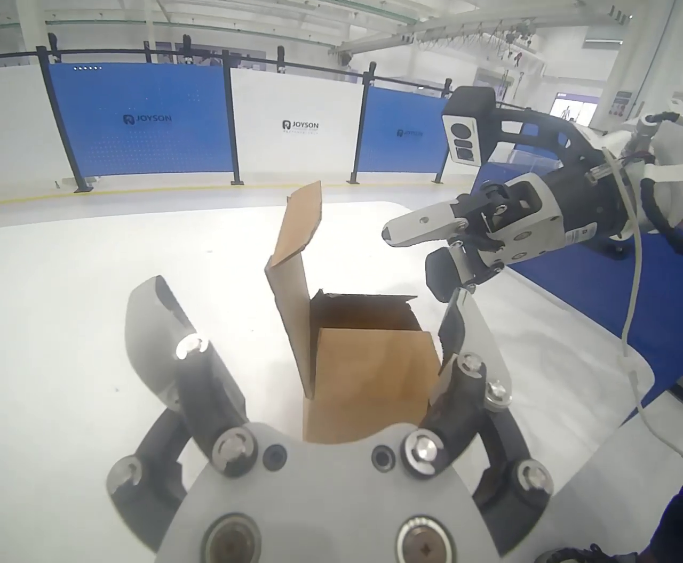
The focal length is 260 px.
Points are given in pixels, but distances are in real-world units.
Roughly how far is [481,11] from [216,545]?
7.167m

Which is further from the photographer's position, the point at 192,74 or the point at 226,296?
the point at 192,74

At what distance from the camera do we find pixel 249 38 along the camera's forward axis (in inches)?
156.16

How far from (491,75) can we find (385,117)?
370.9 centimetres

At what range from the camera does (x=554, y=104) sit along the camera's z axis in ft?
14.637

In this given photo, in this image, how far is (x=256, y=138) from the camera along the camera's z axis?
2.751 metres

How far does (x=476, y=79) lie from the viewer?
15.958ft

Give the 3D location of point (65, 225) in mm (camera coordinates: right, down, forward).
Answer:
(-461, -96, 412)

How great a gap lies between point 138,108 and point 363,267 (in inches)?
121.12

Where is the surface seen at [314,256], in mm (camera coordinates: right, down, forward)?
(-29, -40, 411)

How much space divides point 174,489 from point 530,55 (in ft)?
23.935

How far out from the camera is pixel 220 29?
3755 millimetres

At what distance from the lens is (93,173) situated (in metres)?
2.438

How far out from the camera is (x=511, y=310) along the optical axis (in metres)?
0.342

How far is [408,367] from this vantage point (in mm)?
135

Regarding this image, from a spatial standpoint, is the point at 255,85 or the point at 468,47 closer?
the point at 255,85

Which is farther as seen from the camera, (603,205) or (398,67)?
(398,67)

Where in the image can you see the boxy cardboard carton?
[367, 383]
